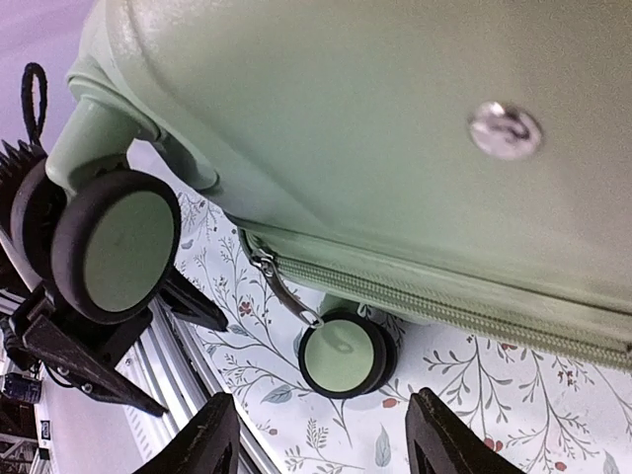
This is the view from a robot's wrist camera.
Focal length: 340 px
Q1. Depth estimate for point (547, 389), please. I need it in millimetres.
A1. Somewhere near 159 millimetres.

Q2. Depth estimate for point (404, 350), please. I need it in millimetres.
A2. Somewhere near 221 millimetres.

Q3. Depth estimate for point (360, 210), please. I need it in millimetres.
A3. Somewhere near 85 millimetres.

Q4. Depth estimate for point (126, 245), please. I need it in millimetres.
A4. Somewhere near 104 millimetres.

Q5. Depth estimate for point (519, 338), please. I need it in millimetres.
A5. Somewhere near 88 millimetres.

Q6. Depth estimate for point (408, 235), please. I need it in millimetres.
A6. Somewhere near 86 millimetres.

